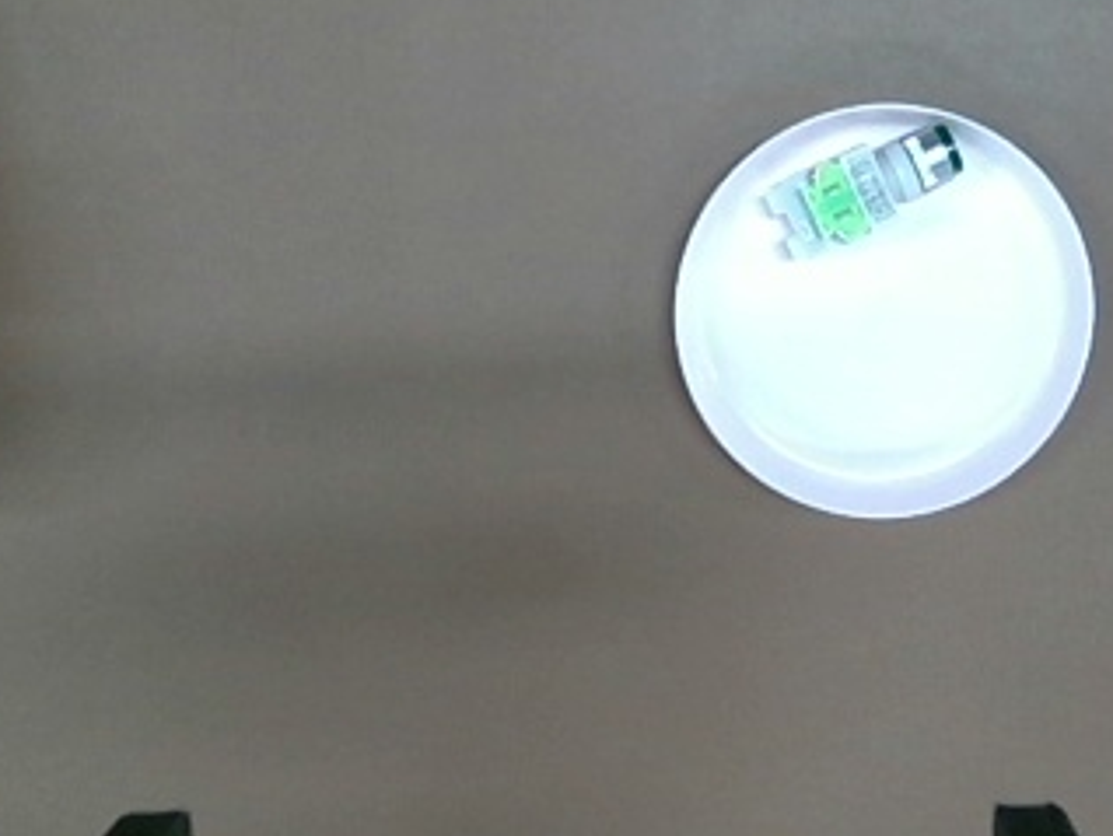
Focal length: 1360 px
Determine the physical width of the small pale round plate.
=> 185 mm.
